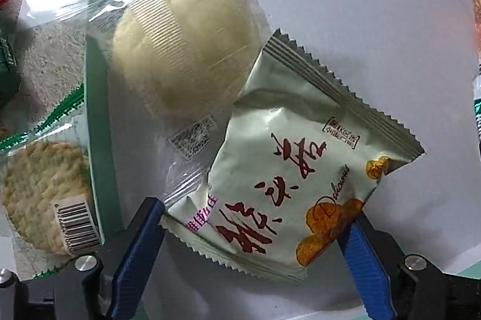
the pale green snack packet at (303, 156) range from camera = 0.095m
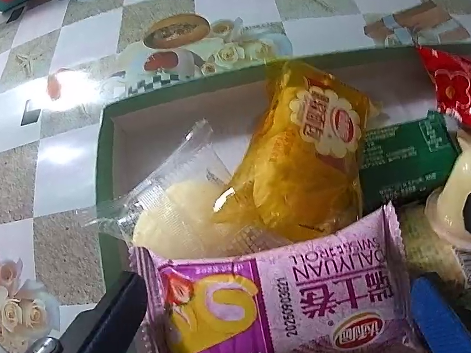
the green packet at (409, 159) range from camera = 0.175m
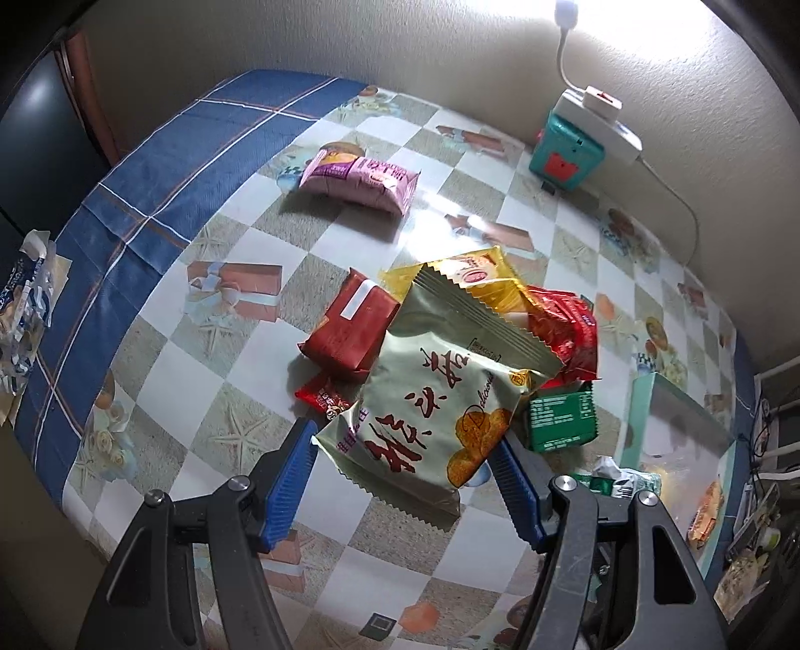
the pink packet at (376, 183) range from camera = 0.231m
